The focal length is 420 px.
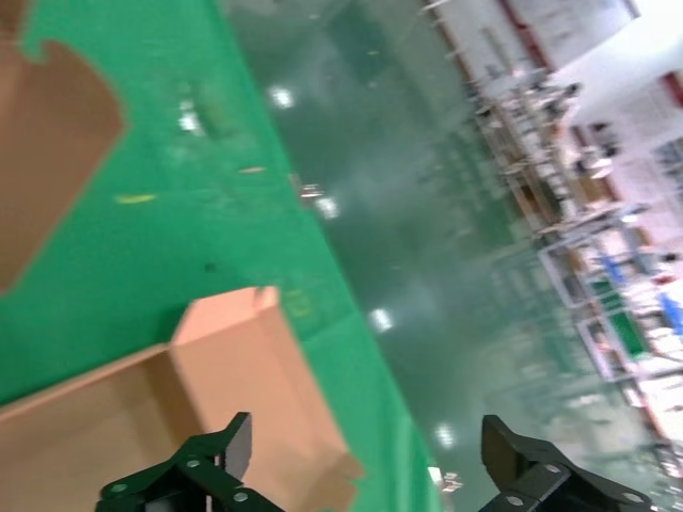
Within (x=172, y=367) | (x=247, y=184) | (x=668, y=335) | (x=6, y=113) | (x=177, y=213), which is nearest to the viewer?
(x=6, y=113)

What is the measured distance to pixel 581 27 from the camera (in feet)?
16.781

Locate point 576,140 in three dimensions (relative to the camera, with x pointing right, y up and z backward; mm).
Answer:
(3019, 1535, -5372)

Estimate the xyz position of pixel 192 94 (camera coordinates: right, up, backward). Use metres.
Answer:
(-0.239, 0.260, -0.657)

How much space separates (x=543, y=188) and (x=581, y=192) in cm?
42.9

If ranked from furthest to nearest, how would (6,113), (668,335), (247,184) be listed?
1. (668,335)
2. (247,184)
3. (6,113)

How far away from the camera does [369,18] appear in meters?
3.934

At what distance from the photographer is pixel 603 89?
16.926 ft

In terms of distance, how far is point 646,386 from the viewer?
5224mm

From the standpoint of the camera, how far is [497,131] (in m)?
5.478

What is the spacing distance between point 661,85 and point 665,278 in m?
2.303

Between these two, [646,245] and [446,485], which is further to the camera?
[646,245]

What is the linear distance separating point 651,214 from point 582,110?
1565 millimetres

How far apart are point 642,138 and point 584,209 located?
1.118 m

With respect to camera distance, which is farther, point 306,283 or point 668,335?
point 668,335

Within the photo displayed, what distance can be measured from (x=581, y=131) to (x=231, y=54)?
574.0cm

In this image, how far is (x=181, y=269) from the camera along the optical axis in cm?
50.9

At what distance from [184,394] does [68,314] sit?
0.433ft

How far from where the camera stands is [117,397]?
385mm

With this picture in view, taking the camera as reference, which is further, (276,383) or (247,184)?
(247,184)

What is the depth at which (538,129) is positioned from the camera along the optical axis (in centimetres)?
520.4

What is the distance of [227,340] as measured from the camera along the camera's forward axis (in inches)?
19.98

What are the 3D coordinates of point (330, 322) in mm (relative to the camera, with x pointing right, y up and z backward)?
(-22, -105, -687)
